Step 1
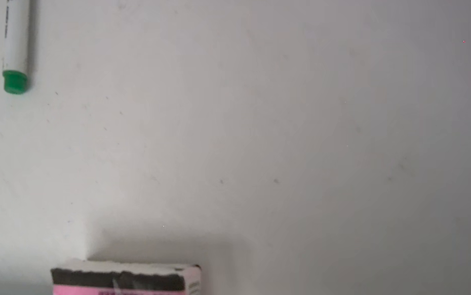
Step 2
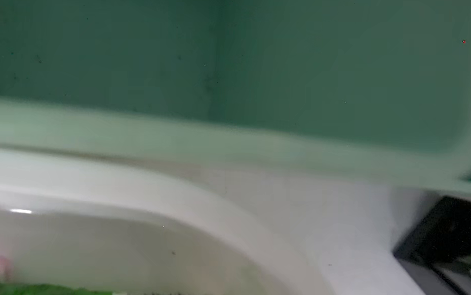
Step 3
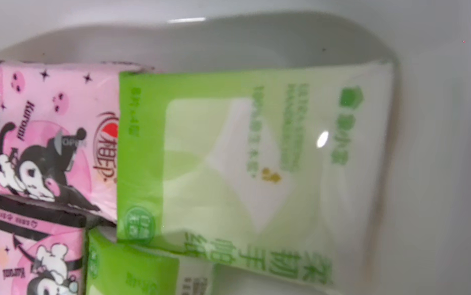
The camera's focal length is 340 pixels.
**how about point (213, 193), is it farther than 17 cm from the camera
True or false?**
false

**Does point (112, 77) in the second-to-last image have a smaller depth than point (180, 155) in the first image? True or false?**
true

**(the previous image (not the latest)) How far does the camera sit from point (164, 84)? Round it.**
11 cm

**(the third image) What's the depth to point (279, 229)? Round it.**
9 cm

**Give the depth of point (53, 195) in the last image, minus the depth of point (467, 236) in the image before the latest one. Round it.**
-2 cm

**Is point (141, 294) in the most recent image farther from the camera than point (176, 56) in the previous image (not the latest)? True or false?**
false

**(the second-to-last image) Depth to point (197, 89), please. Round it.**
12 cm

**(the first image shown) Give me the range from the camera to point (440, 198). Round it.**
13 cm

